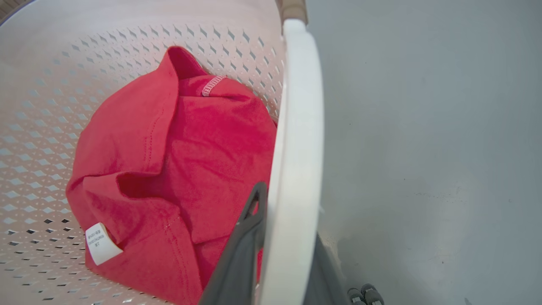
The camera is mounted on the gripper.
Measured from the camera, the surface at (417, 46) is 32.2 centimetres away.
The camera sees the surface at (180, 159) at a depth of 17.8 centimetres.
From the viewpoint of this photo, the surface at (243, 137) is 17.7 centimetres away.
The surface at (207, 120) appears at a camera distance of 17.6 centimetres.
Along the camera's viewing axis, the surface at (358, 104) is 32.9 centimetres out.
